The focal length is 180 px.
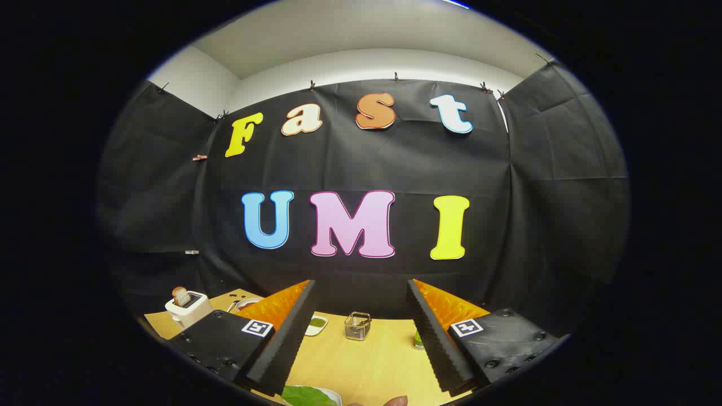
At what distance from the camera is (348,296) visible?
2.356 feet

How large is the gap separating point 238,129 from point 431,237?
4.396ft

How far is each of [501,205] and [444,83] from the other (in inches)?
32.01

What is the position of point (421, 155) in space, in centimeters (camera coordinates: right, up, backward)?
(23.4, 26.6, -73.1)

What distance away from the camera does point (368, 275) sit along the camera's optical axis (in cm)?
71.6

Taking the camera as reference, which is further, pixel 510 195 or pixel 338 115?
pixel 338 115

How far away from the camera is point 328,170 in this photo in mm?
771

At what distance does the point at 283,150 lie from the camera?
813 millimetres

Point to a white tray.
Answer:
(333, 395)

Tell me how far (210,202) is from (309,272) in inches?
33.62

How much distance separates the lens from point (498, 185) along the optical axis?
0.679m

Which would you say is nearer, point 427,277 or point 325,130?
point 427,277

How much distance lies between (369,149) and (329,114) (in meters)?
0.319

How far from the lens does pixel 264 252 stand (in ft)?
2.585

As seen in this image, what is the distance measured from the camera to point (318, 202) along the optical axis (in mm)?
757

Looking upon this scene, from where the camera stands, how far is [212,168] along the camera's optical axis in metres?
0.891

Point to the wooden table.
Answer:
(367, 366)

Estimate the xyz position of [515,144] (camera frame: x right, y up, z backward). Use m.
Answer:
(0.733, 0.372, -0.631)

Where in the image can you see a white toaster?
(189, 307)

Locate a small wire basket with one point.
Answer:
[357,326]

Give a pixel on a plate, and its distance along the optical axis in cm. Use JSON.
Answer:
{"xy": [245, 302], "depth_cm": 63.7}

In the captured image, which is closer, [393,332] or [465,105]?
[393,332]
